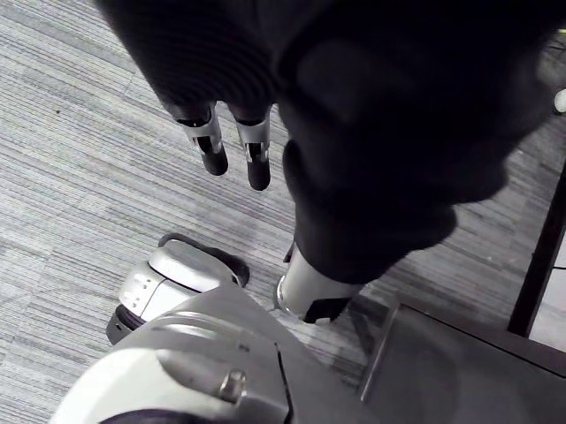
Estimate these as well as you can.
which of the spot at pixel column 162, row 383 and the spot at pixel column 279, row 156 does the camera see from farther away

The spot at pixel column 279, row 156 is the more distant one.

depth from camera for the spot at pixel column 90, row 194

It's about 525 millimetres away.

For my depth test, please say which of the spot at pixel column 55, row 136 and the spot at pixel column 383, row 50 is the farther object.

That's the spot at pixel column 55, row 136.

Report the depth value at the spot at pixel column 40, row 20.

About 508 millimetres.

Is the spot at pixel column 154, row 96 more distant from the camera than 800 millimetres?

no

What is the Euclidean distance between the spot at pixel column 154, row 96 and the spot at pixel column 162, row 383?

Best guess: 582 millimetres.

